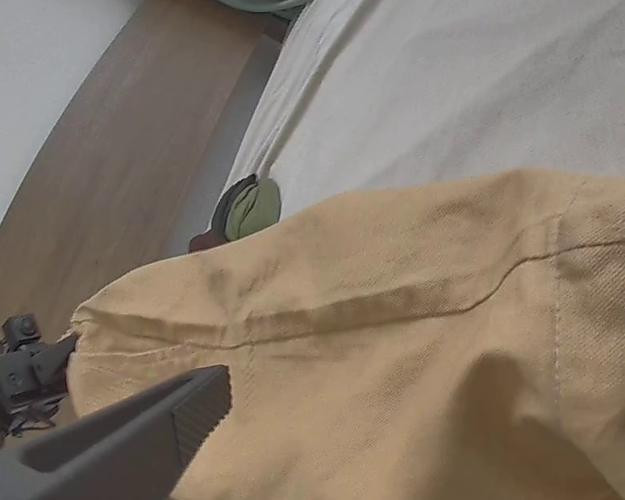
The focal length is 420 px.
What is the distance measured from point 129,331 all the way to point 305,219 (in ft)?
0.599

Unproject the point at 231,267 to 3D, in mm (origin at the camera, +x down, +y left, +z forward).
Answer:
(10, 44, 232)

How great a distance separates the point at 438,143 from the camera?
0.830ft

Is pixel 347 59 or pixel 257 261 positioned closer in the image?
pixel 257 261

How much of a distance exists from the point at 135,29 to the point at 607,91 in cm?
134.8

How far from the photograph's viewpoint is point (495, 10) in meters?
0.236

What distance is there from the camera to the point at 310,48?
0.825 meters

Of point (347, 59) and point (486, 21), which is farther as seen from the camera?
point (347, 59)

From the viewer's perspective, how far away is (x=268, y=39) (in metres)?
1.319

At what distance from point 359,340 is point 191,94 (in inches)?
46.87

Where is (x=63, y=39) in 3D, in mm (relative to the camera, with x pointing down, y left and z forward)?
(-571, 775, 1093)

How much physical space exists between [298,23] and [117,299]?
1104 mm

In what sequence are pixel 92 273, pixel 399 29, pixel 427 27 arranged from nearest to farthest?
pixel 427 27, pixel 399 29, pixel 92 273

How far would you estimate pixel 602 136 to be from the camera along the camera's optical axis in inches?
5.37

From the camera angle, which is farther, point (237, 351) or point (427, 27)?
point (427, 27)

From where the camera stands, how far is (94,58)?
1123 millimetres

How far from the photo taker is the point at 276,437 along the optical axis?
0.172 metres

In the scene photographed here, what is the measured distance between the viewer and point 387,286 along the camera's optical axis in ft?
0.471

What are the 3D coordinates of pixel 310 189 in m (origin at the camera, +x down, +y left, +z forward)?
(-0.068, 0.004, 0.475)

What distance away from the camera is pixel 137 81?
3.695ft

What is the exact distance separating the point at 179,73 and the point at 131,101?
0.551 ft

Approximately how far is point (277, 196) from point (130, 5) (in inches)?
41.59

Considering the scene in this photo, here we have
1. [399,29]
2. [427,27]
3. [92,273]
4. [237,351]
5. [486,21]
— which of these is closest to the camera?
[237,351]
